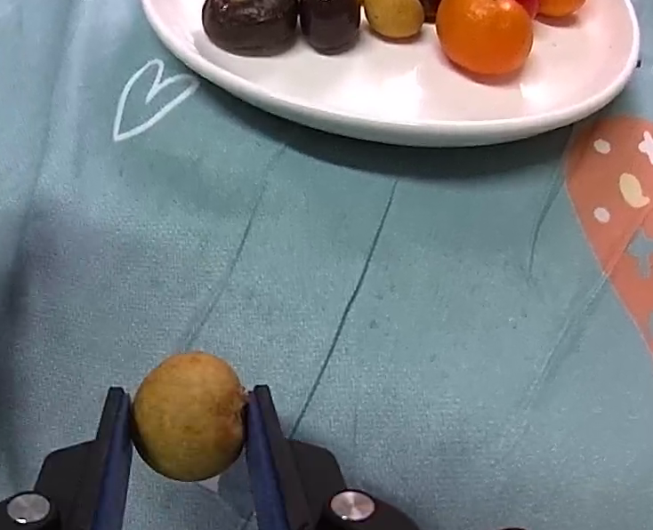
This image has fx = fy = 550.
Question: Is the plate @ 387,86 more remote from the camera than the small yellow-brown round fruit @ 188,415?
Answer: yes

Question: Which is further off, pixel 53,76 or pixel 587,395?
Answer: As for pixel 53,76 and pixel 587,395, the farther away is pixel 53,76.

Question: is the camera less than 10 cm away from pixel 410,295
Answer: no

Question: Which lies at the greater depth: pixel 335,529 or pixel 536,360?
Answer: Comparing pixel 536,360 and pixel 335,529, the more distant object is pixel 536,360.

